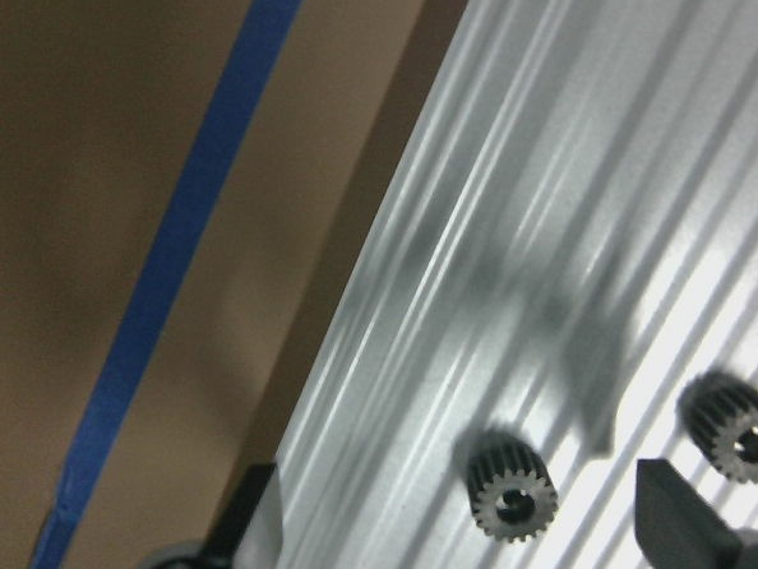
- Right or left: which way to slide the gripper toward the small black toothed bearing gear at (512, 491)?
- Looks like right.
